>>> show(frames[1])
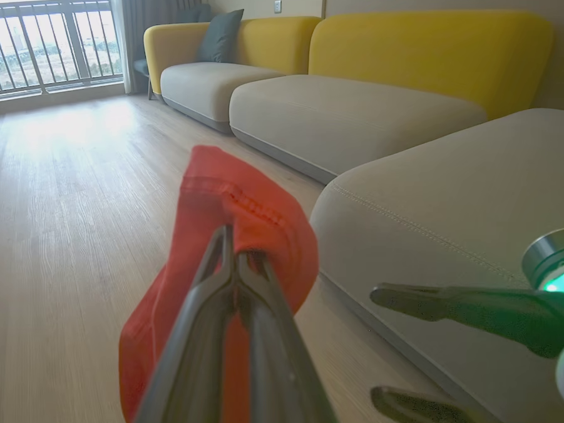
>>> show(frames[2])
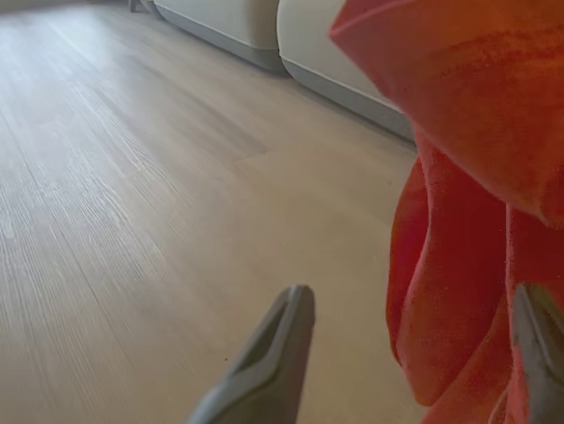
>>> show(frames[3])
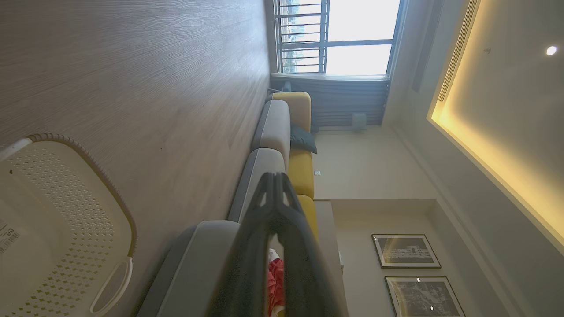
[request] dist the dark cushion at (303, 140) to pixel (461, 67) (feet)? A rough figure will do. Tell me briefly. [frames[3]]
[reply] About 8 feet apart.
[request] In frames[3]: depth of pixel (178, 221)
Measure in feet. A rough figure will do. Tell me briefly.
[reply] Pixel (178, 221) sits about 3 feet away.
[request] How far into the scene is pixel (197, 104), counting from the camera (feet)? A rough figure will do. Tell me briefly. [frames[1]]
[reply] Maybe 7 feet.
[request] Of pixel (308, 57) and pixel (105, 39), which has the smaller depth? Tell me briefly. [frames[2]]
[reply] Closer: pixel (308, 57)
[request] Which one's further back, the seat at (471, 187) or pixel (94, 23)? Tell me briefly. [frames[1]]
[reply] I think pixel (94, 23).
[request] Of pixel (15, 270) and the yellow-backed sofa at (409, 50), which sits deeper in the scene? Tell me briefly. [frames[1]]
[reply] That would be the yellow-backed sofa at (409, 50).
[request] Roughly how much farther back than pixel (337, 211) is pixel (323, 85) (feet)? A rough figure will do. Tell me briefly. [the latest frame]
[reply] Pixel (323, 85) is farther by 3 feet.
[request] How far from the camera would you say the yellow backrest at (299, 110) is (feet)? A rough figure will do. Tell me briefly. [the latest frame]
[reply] 10 feet from the camera.
